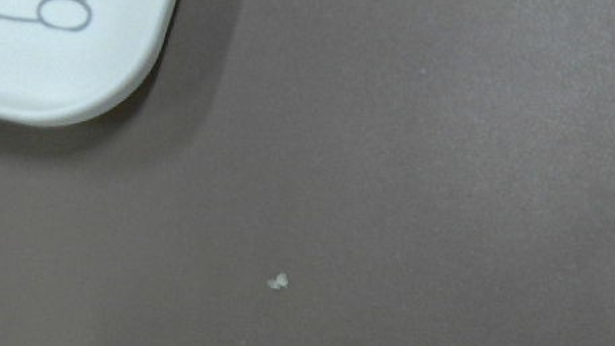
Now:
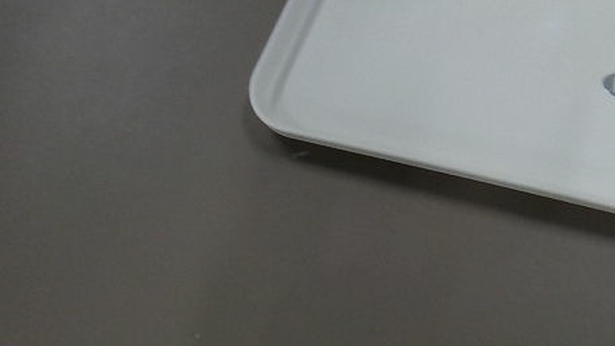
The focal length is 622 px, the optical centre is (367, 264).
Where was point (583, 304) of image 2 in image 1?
out of view
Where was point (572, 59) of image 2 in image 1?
out of view
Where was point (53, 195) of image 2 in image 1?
out of view
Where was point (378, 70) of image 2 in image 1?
out of view
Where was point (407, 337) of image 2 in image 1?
out of view
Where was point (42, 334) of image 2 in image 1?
out of view
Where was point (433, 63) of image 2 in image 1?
out of view
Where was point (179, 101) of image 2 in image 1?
out of view
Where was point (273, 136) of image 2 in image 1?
out of view
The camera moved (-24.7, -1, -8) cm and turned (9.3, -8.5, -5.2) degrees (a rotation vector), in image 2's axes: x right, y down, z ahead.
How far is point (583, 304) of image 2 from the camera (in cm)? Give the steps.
In image 1: out of view, so can't triangulate
Depth by eye ~ 29.6 cm
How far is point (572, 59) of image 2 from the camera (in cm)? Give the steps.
In image 1: out of view, so can't triangulate
Depth by eye ~ 34.2 cm
